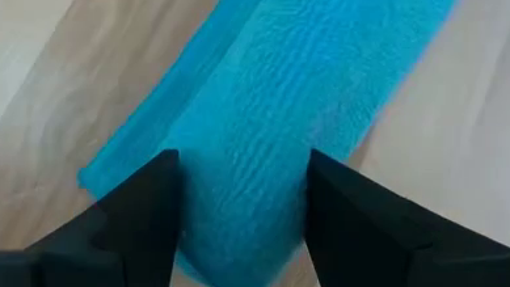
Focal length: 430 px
Prompt: is it lined up with the blue towel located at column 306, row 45 within 0.046 m or not
Response: Yes.

Prompt: What forward distance along the gripper's axis separates the fingertips from the blue towel? (in metres)
Response: About 0.010 m.

